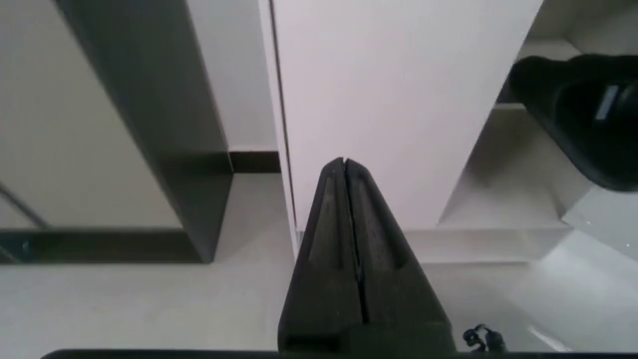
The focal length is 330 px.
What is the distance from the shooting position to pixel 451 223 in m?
0.451

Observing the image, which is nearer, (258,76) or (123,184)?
(123,184)

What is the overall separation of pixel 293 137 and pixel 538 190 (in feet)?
1.246

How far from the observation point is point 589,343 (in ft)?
1.507

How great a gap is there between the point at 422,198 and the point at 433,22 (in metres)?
0.216

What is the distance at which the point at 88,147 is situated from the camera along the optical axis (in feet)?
1.117

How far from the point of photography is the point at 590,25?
416 mm

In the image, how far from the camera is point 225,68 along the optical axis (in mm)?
505

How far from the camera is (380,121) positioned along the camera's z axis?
321 millimetres

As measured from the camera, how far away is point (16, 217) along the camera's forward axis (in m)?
0.432

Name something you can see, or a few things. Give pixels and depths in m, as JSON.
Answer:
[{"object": "pale floor", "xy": [150, 298], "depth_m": 0.502}]

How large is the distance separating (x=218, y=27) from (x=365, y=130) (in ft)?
0.925

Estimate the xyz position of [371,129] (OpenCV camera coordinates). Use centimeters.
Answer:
(5.4, -5.6, 32.8)

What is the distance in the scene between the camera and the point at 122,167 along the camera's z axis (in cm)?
36.3

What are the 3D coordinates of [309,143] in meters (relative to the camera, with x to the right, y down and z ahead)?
(-0.009, -0.044, 0.342)

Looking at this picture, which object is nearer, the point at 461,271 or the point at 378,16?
the point at 378,16

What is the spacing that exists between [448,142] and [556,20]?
0.941ft

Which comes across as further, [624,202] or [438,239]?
[438,239]
